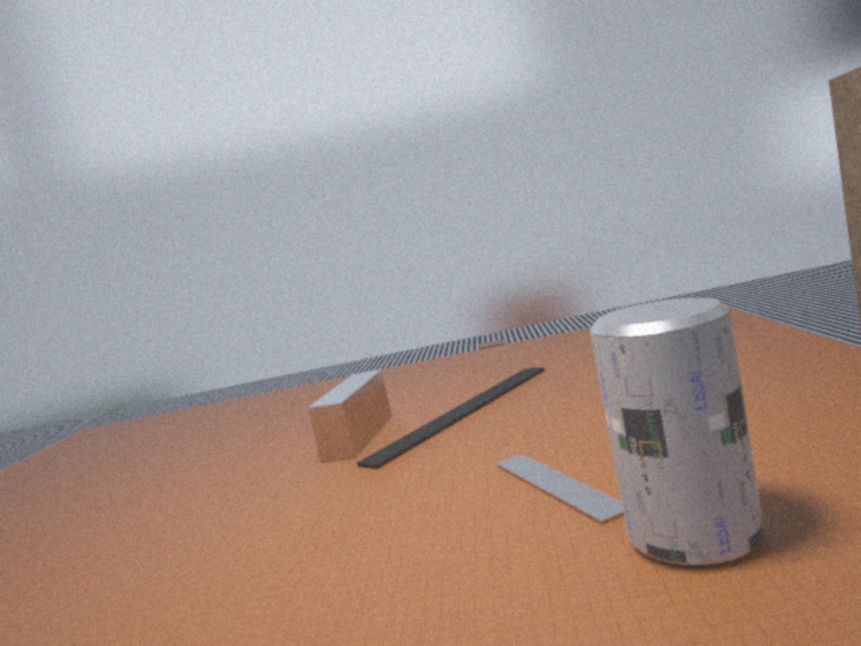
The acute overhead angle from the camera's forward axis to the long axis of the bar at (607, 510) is 20 deg.
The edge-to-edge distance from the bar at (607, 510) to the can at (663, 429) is 11 millimetres.
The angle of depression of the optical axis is 7 deg.
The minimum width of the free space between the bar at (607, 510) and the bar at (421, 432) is 109 millimetres.
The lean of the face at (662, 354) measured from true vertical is 0 deg.
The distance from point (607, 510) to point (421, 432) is 253 millimetres.
